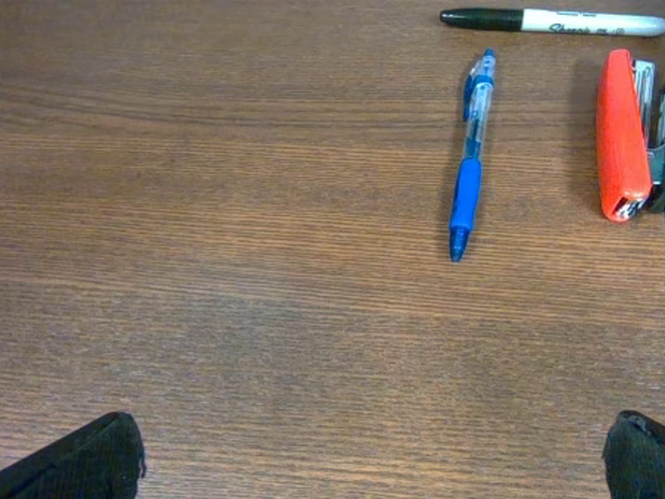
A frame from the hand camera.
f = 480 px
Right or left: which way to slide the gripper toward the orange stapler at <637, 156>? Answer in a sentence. To bring the tool in line with the orange stapler at <637, 156>, nudge it right.
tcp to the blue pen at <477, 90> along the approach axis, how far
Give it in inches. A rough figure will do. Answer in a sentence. Along the gripper's pointing direction, the blue pen at <477, 90> lies ahead of the fingertips by 8 in.
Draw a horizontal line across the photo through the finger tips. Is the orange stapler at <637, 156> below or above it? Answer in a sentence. In the photo, the orange stapler at <637, 156> is above the finger tips.
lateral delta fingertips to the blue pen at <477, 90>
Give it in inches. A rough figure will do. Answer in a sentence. The side offset from the fingertips to the blue pen at <477, 90> works out to 2 in to the right.
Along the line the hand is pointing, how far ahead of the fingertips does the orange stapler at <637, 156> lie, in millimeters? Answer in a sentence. The forward distance from the fingertips along the gripper's pointing direction to the orange stapler at <637, 156> is 153 mm.
